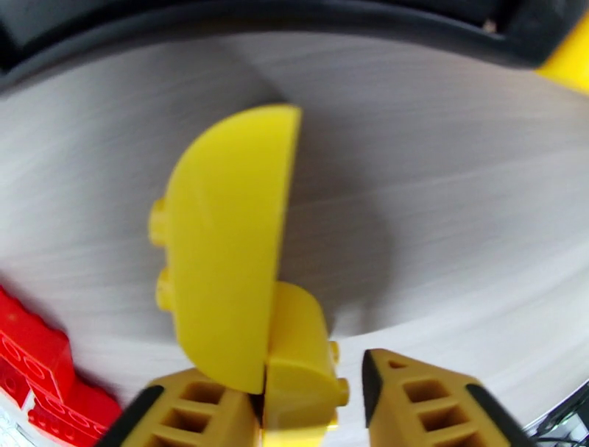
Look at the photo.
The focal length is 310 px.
- closest to lens, the spot at column 470, row 253 or the larger rounded yellow lego at column 221, row 242: The larger rounded yellow lego at column 221, row 242.
- closest to lens, the small yellow lego at column 299, row 360 or the spot at column 540, row 167: The small yellow lego at column 299, row 360.
- closest to lens, the spot at column 149, row 239 or the spot at column 226, row 18: The spot at column 226, row 18.
- measured depth of the spot at column 305, row 62: 6.5 cm.
